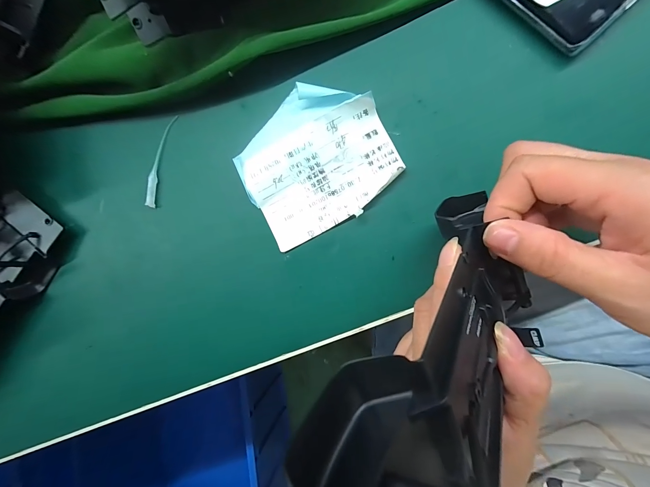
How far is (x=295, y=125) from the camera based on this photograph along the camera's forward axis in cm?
19.6

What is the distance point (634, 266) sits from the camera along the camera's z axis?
102 mm

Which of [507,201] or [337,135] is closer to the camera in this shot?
[507,201]

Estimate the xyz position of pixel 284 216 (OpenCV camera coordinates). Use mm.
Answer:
(-28, -19, 203)

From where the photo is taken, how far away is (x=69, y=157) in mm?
230

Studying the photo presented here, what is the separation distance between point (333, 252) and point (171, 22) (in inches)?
7.30

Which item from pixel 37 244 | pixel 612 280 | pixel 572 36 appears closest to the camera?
pixel 612 280

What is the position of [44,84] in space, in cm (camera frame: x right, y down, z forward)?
(-20.5, -11.6, 21.4)

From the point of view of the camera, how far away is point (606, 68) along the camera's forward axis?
0.576 feet

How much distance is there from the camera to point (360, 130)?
0.195 meters

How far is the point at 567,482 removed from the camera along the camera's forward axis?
0.171 metres

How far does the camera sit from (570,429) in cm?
22.4

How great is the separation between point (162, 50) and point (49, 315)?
0.716ft

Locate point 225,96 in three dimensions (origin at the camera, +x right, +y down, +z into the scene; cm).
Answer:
(-6.9, -10.2, 20.3)

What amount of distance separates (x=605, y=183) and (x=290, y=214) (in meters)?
0.157

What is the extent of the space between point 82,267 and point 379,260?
0.229 meters

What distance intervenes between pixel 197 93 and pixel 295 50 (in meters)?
0.074

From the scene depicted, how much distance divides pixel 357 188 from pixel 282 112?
0.244 feet

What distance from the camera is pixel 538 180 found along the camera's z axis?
0.115m

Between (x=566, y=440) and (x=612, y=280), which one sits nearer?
(x=612, y=280)

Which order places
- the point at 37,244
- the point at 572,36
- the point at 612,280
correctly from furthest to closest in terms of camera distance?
the point at 37,244 > the point at 572,36 > the point at 612,280

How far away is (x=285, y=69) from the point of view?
0.639ft

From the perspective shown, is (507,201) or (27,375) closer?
(507,201)
